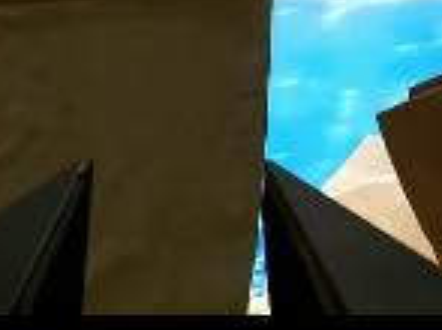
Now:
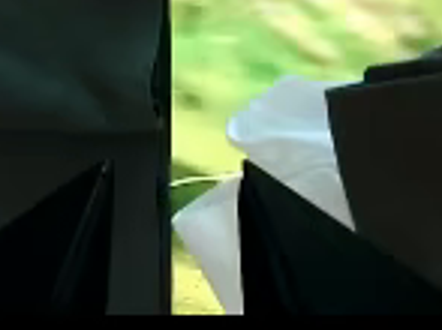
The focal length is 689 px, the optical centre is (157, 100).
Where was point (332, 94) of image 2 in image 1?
[379, 119]
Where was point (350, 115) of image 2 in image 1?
[398, 134]
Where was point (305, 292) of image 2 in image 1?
on the gripper
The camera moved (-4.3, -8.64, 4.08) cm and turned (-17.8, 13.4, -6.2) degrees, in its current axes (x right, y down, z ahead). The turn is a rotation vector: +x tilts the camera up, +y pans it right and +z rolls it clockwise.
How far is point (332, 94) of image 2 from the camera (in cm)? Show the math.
Match in image 1: (379, 119)
Lens distortion: small
Corrected for the turn = (379, 119) rotated by (17.8, -13.4, 6.2) degrees = (223, -81)
Disparity in y = -81 - 94 = -175 px
Pixels from centre = -81 - 100 = -181 px
Depth = (focal length × move down - pixels from centre × move ahead) / disparity = (689 × (-8.64) - (-181) × 4.08) / (-175) = (-5952.96 - (-738.48)) / (-175) = -5214.48 / (-175) = 29.8 cm
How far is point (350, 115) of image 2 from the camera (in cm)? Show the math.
Match in image 1: (398, 134)
Lens distortion: small
Corrected for the turn = (398, 134) rotated by (17.8, -13.4, 6.2) degrees = (238, -64)
Disparity in y = -64 - 115 = -179 px
Pixels from centre = -64 - 100 = -164 px
Depth = (focal length × move down - pixels from centre × move ahead) / disparity = (689 × (-8.64) - (-164) × 4.08) / (-179) = (-5952.96 - (-669.12)) / (-179) = -5283.84 / (-179) = 29.5 cm
